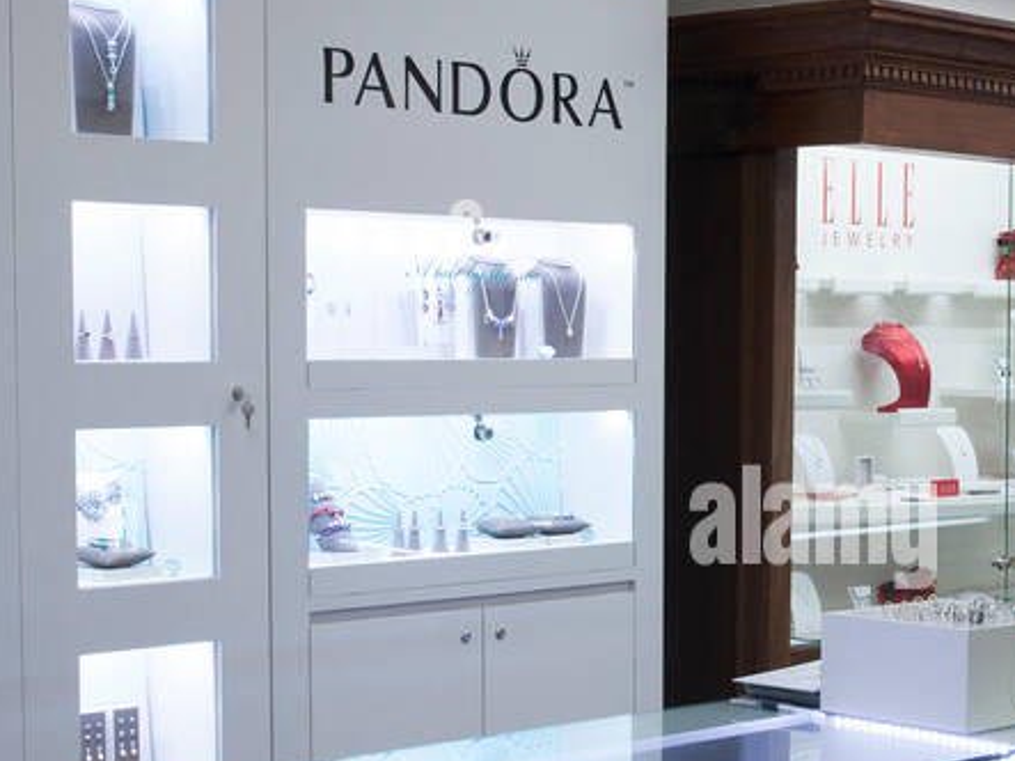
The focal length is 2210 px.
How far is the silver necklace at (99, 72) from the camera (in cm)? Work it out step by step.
Edges: (102, 7), (102, 124)
True size ≈ 22.1 cm
Size in the image = 124 − 7 = 117 px
Depth = focal length × true size / size in the image = 2210 × 22.1 / 117 = 417.4 cm
